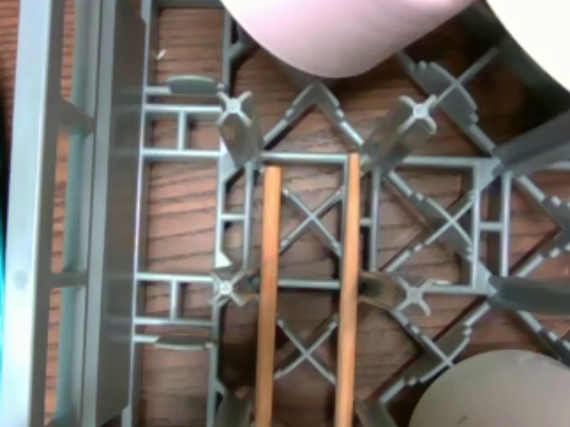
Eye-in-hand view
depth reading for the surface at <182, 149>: 235 millimetres
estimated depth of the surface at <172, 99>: 250 millimetres
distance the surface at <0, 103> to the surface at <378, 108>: 170 millimetres
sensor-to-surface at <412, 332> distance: 234 millimetres
